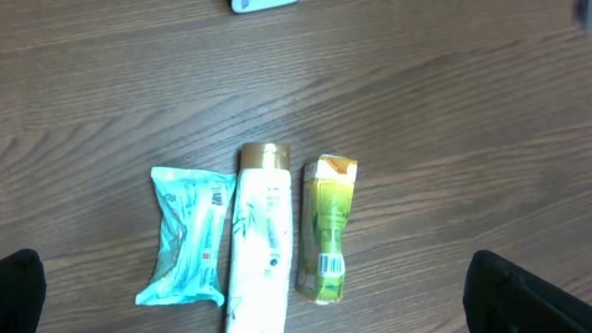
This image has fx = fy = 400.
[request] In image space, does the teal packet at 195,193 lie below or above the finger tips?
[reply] Above
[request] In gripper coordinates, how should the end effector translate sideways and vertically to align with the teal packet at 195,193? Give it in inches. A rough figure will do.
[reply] Left 2in; down 6in
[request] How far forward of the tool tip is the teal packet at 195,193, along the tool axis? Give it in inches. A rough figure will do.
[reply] About 10in
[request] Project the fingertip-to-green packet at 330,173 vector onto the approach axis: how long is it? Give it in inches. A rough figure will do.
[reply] About 10in
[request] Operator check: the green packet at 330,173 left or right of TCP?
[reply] Right
